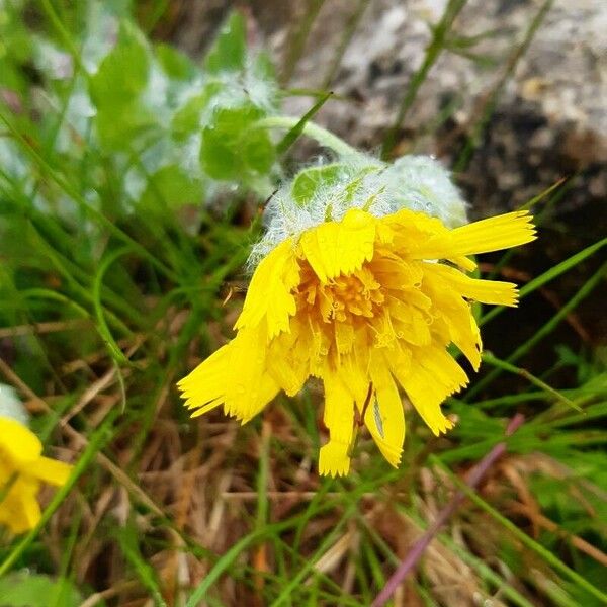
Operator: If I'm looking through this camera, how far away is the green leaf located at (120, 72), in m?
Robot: ~0.184 metres
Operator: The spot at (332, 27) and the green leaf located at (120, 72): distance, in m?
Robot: ~0.062 metres
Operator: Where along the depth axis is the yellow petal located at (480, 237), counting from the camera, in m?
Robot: ~0.141 metres
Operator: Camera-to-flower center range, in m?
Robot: ~0.148 metres
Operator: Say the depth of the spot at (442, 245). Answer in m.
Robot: ~0.139 metres
